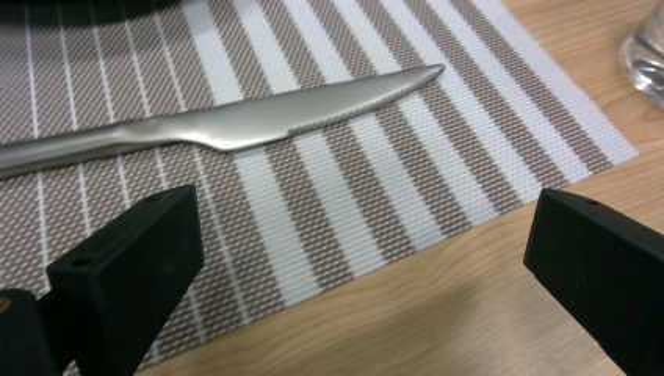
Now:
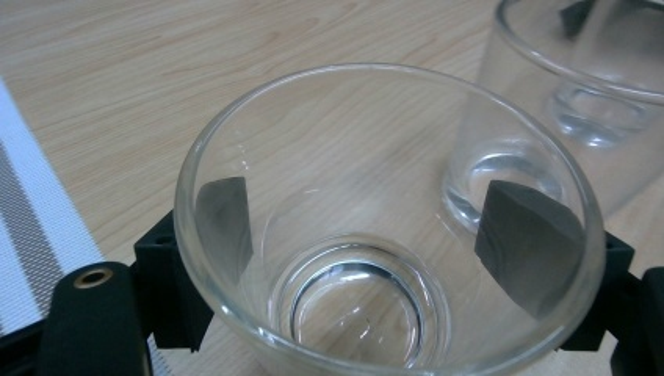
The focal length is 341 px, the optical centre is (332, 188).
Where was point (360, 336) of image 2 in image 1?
out of view
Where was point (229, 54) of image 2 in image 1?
out of view
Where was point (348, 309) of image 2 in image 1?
out of view
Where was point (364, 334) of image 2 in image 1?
out of view
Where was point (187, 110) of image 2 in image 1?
out of view
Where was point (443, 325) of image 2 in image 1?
out of view
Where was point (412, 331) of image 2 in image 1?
out of view
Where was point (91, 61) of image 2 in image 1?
out of view
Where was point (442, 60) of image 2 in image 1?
out of view
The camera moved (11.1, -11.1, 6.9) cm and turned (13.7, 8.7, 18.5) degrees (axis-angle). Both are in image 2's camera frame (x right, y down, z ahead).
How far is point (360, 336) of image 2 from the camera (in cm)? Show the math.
Match in image 1: out of view, so can't triangulate
Depth by eye ~ 10.2 cm
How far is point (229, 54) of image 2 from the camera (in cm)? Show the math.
Match in image 1: out of view, so can't triangulate
Depth by eye ~ 25.5 cm
